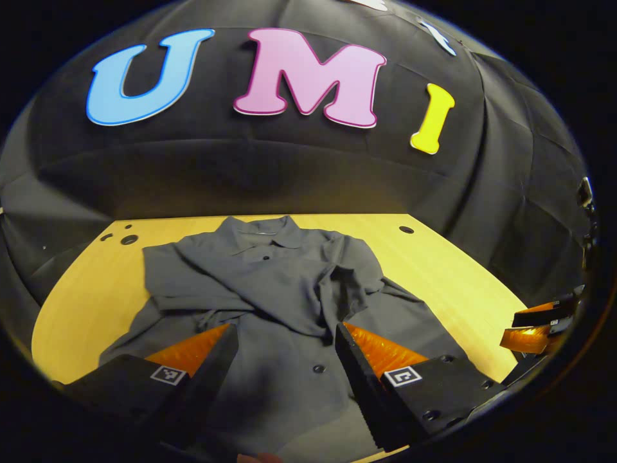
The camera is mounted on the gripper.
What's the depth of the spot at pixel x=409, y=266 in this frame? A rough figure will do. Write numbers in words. forty-two centimetres
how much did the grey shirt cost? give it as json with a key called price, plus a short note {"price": null, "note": "can't tell the price from the photo"}
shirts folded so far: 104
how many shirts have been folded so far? 104 shirts
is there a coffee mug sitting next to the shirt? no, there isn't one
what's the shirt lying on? it's lying on a light yellowish wooden tabletop.
